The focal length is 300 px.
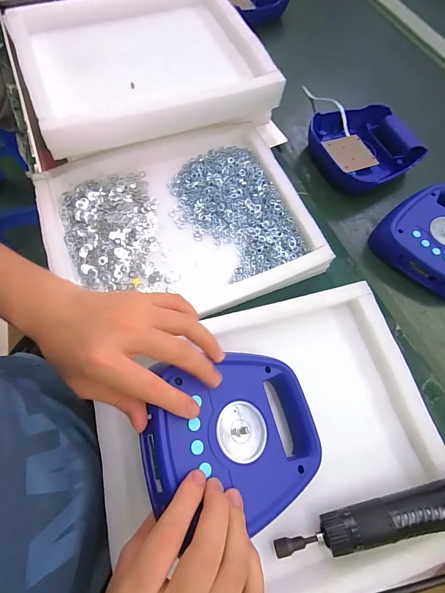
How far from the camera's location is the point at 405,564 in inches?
10.91

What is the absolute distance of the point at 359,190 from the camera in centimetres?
50.5

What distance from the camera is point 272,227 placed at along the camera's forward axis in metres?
0.439

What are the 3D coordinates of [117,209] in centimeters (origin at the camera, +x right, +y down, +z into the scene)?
(-15.5, -12.8, 43.9)

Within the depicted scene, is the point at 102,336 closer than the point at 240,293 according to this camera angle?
Yes

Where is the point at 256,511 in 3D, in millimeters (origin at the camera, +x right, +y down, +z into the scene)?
(28, 178, 245)

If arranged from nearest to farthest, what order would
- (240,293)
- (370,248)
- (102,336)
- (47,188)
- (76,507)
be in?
(102,336) < (76,507) < (240,293) < (47,188) < (370,248)

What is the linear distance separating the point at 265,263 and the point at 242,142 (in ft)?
0.764

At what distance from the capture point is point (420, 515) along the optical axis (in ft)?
0.924

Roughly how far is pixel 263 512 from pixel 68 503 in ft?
0.584

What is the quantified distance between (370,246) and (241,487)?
396 mm

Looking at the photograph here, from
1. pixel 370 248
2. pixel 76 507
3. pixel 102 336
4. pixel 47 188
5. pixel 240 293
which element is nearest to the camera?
pixel 102 336

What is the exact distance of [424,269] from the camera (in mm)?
430

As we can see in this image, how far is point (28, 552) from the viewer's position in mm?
226

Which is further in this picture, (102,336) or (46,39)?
(46,39)

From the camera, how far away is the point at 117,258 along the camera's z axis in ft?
1.336

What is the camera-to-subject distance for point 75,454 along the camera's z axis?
11.72 inches

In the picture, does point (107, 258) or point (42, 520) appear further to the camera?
point (107, 258)

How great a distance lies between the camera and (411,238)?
443 mm

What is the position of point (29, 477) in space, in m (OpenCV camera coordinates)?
(-0.163, 0.153, 0.248)

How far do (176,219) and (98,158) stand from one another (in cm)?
14.9

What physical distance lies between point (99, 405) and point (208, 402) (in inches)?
4.87

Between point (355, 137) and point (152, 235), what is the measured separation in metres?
0.407
